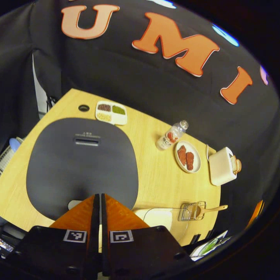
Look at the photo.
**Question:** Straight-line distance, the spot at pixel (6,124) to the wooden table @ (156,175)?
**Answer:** 108.1 cm

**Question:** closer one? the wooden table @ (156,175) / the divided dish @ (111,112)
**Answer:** the wooden table

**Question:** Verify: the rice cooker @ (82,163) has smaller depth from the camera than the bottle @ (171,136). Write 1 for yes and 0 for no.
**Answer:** 1

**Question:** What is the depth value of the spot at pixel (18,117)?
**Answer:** 64.1 cm

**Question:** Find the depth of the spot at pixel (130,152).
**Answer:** 28.2 cm

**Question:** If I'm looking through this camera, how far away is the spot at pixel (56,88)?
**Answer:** 78.4 cm

